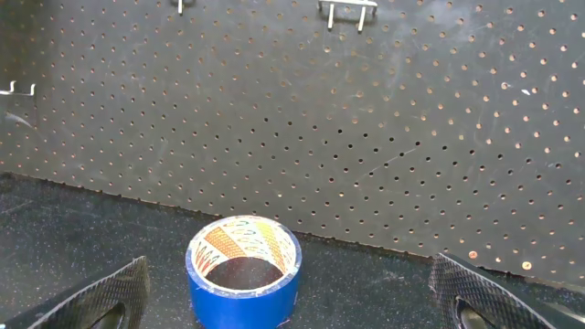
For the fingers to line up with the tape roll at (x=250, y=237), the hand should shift four centimetres left.
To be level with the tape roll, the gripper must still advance fourteen centimetres.
